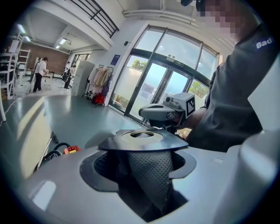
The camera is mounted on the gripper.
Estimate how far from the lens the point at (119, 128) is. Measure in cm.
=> 179 cm
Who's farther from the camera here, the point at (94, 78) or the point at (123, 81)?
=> the point at (123, 81)
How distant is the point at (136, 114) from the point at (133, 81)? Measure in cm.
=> 130 cm
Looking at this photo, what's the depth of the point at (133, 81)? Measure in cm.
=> 238 cm
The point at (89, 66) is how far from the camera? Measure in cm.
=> 222 cm
